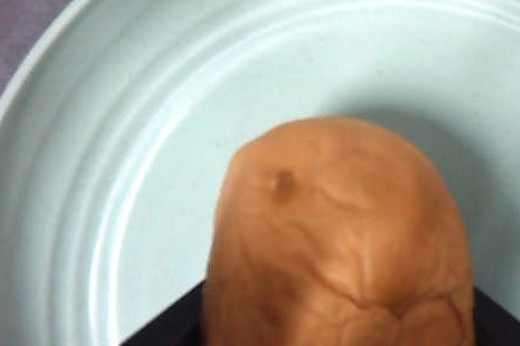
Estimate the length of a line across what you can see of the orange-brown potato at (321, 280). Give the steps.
Physical size: about 4.6 cm
Edges: (207, 280), (470, 280)
Size in the image = 470 - 207 = 263 px
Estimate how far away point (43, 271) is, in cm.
13.8
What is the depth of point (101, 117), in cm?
13.7
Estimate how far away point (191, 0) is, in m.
0.13
